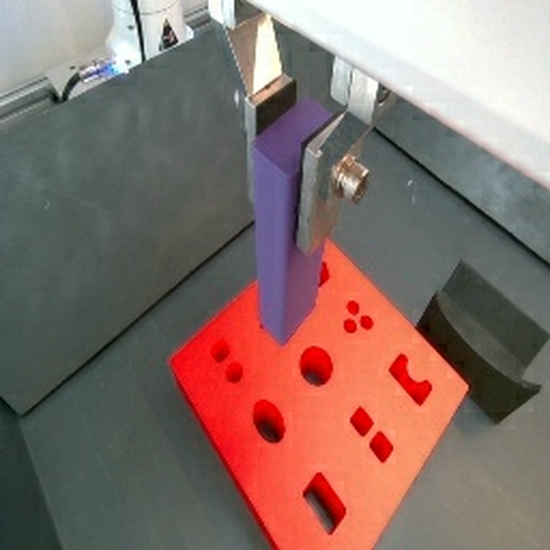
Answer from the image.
Input: How far is the surface at (x=465, y=523) away from the red block at (x=224, y=355)?
Output: roughly 282 mm
Input: Between the surface at (x=465, y=523) and the surface at (x=190, y=233), which is nearer the lens?
Output: Going with the surface at (x=465, y=523).
Input: Could you check which is nearer to the camera, the surface at (x=151, y=252) or the surface at (x=417, y=424)?
Output: The surface at (x=417, y=424) sits closer.
Input: Please report the distance between the lens and the red block at (x=224, y=355).
Output: It's 384 mm away.
Input: For this image, determine the depth of the surface at (x=462, y=404).
Output: It's roughly 396 mm from the lens.
Input: How far away from the viewer does the surface at (x=224, y=508) sit?
Output: 342 mm or so.
